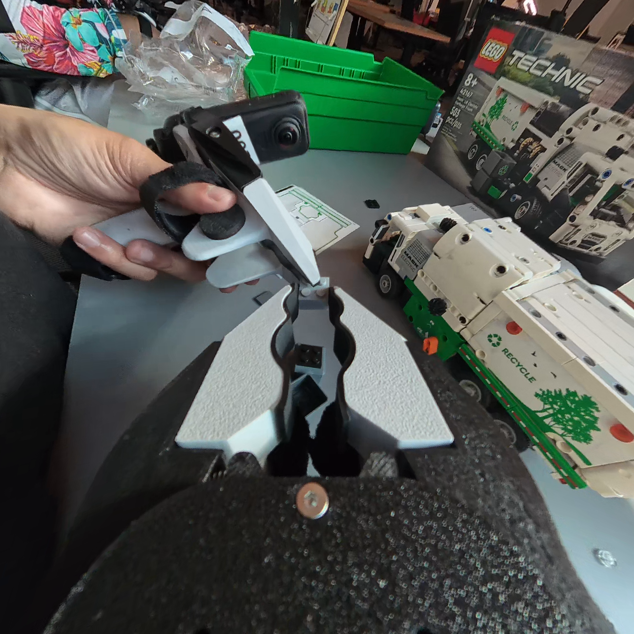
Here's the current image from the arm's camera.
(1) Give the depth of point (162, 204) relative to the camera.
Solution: Roughly 5.8 in.
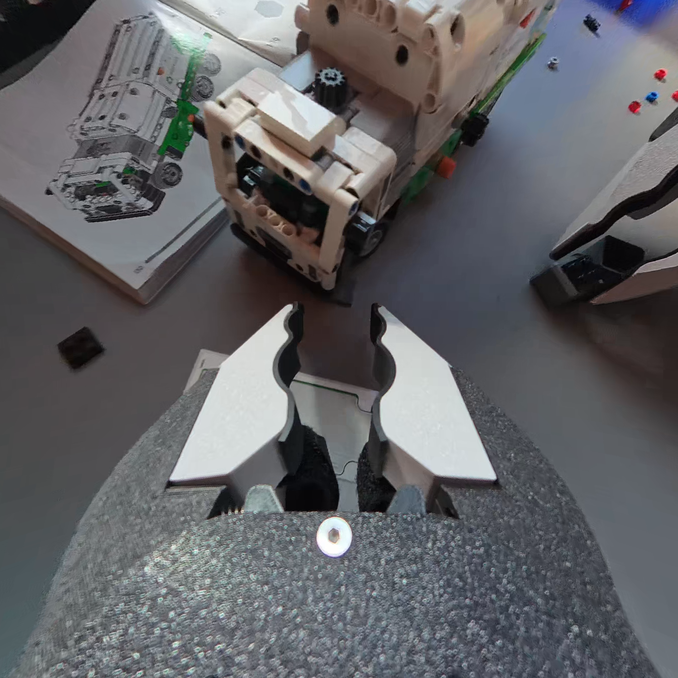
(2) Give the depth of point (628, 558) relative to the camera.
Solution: Roughly 5.5 in.
